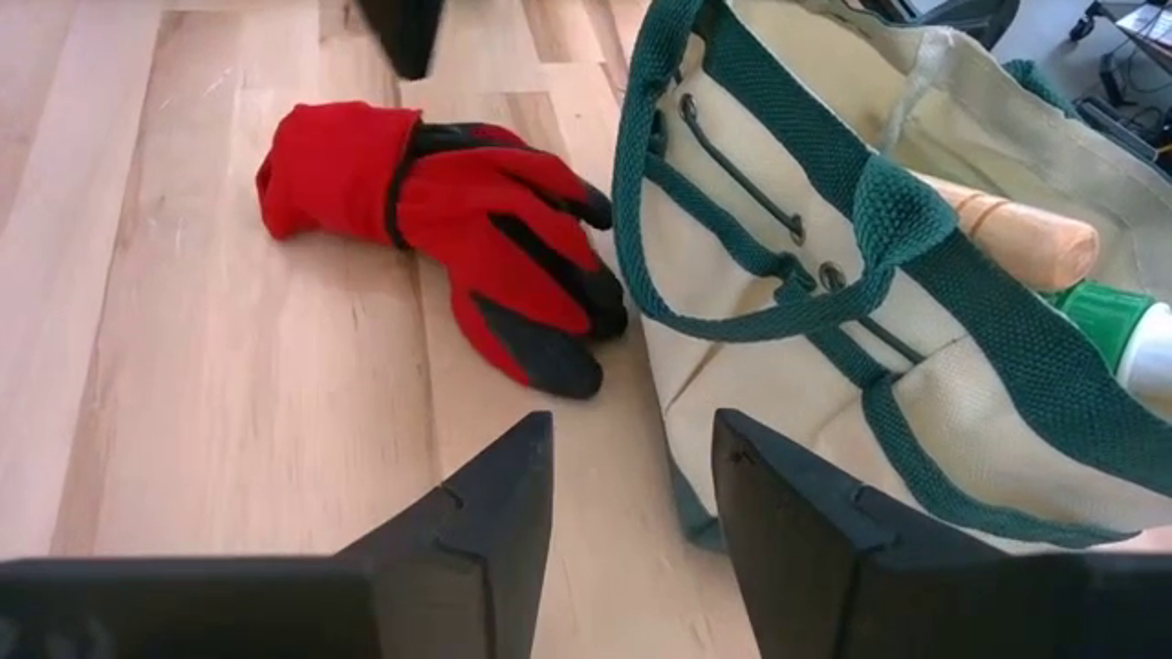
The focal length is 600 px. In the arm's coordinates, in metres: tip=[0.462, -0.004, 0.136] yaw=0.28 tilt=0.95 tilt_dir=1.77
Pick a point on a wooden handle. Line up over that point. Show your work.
Wooden handle: pixel (1024, 227)
Where the gripper would land: (561, 585)
Offset right in the picture ≈ 0.089 m
Offset up in the picture ≈ 0.050 m
Picture right, in the arm's axes = (cos(yaw), sin(yaw)) = (cos(0.28), sin(0.28)) = (0.961, 0.276)
Picture up, in the arm's axes = (-sin(yaw), cos(yaw)) = (-0.276, 0.961)
Move = offset right × picture right + offset up × picture up = 0.089 × (0.961, 0.276) + 0.050 × (-0.276, 0.961) = (0.072, 0.073) m
New position = tip + move = (0.462, -0.004) + (0.072, 0.073) = (0.534, 0.069) m
Distance to move = √(0.072² + 0.073²) = 0.103 m
Already lined up (within 0.02 m)? 0.103 ≥ 0.02, so no
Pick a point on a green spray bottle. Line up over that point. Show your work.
Green spray bottle: pixel (1121, 334)
Where the gripper would land: (561, 585)
Offset right in the picture ≈ 0.128 m
Offset up in the picture ≈ 0.038 m
Picture right, in the arm's axes = (cos(yaw), sin(yaw)) = (cos(0.28), sin(0.28)) = (0.961, 0.276)
Picture up, in the arm's axes = (-sin(yaw), cos(yaw)) = (-0.276, 0.961)
Move = offset right × picture right + offset up × picture up = 0.128 × (0.961, 0.276) + 0.038 × (-0.276, 0.961) = (0.113, 0.072) m
New position = tip + move = (0.462, -0.004) + (0.113, 0.072) = (0.575, 0.068) m
Distance to move = √(0.113² + 0.072²) = 0.134 m
Already lined up (within 0.02 m)? 0.134 ≥ 0.02, so no
